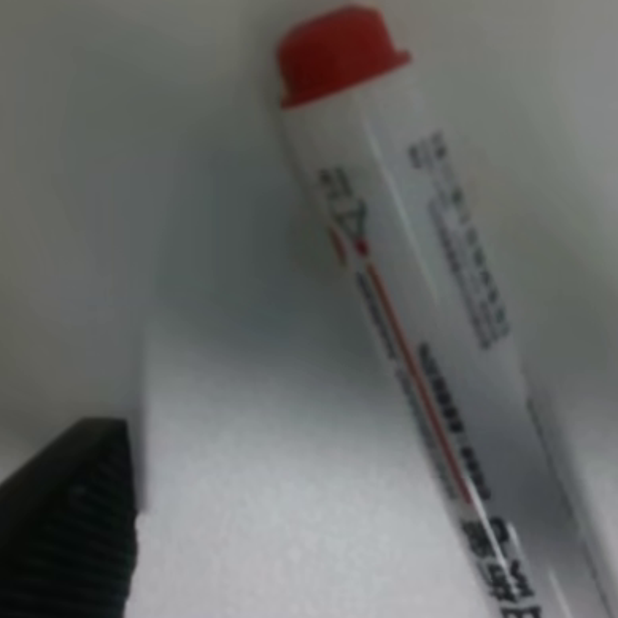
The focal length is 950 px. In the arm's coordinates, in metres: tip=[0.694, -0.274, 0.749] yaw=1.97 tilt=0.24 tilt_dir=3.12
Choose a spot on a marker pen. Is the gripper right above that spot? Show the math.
Marker pen: pixel (423, 299)
Going straight down, the gripper lands at: (424, 501)
Gap right in the image ≈ -0.001 m
Gap up in the image ≈ 0.028 m
Image right, in the arm's axes = (cos(yaw), sin(yaw)) = (cos(1.97), sin(1.97)) = (-0.389, 0.921)
Image up, in the arm's axes = (-sin(yaw), cos(yaw)) = (-0.921, -0.389)
Move = gap right × image right + gap up × image up = -0.001 × (-0.389, 0.921) + 0.028 × (-0.921, -0.389) = (-0.025, -0.012) m
Target = tip + move = (0.694, -0.274) + (-0.025, -0.012) = (0.669, -0.286) m
Length of the move = √((-0.025)² + (-0.012)²) = 0.028 m
Lined up (within 0.02 m)? 0.028 ≥ 0.02, so no
